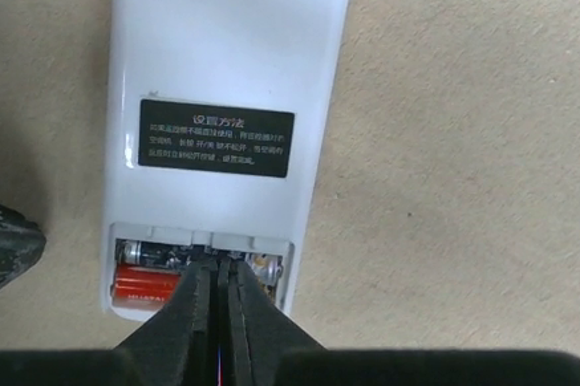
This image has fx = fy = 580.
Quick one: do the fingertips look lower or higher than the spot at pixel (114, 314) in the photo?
In the photo, the fingertips appear higher than the spot at pixel (114, 314).
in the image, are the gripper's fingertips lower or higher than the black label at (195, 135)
In the image, the gripper's fingertips appear lower than the black label at (195, 135).
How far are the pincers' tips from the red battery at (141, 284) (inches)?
Roughly 1.0in.
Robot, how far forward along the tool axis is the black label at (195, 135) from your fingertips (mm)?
18mm or so.
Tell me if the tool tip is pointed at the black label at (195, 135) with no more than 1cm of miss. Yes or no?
No
